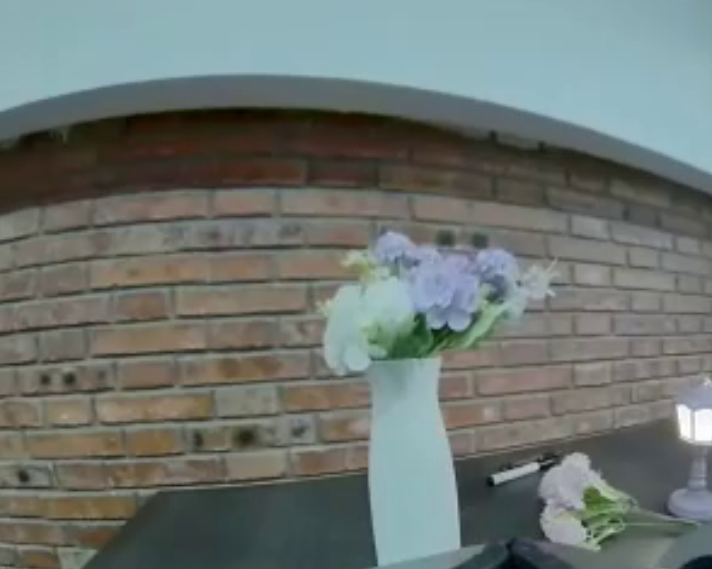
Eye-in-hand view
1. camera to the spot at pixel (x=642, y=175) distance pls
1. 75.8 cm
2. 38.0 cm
1. 75.8 cm
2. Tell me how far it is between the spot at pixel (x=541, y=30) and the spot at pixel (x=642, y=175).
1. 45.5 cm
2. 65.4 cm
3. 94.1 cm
1. 45.5 cm
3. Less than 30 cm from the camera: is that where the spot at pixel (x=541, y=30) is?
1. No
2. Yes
1. No
